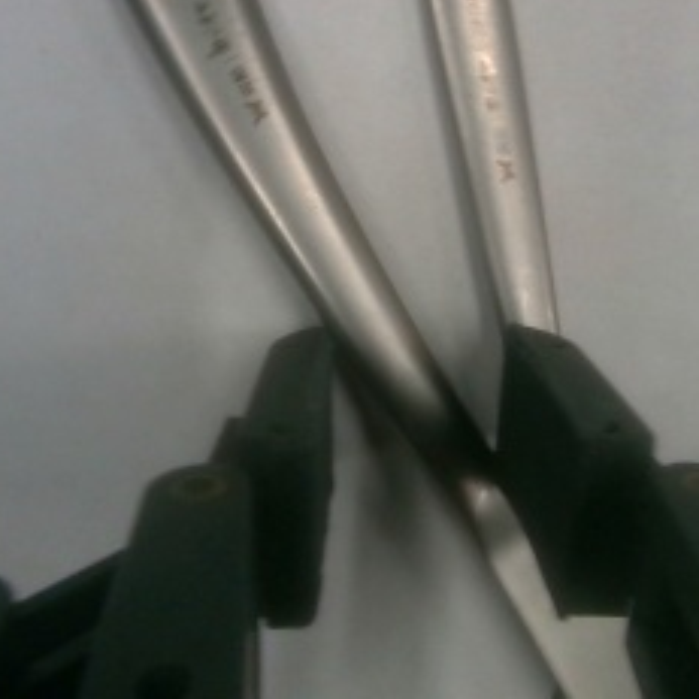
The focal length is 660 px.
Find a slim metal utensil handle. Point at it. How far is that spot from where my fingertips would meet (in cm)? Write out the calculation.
Where the fingertips would meet: at (410, 387), depth ~ 11.2 cm
Slim metal utensil handle: at (482, 131), depth ~ 10.5 cm
Forward = object depth - fingertip depth = 10.5 - 11.2 = -0.7 cm
Right of the fingertips ~ 1.1 cm
Down from the fingertips ~ -4.1 cm
Distance = sqrt(forward**2 + right**2 + down**2) = sqrt((-0.7)**2 + 1.1**2 + (-4.1)**2) = 4.3 cm
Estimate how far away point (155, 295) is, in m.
0.10
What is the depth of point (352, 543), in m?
0.11
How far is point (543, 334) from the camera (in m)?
0.09
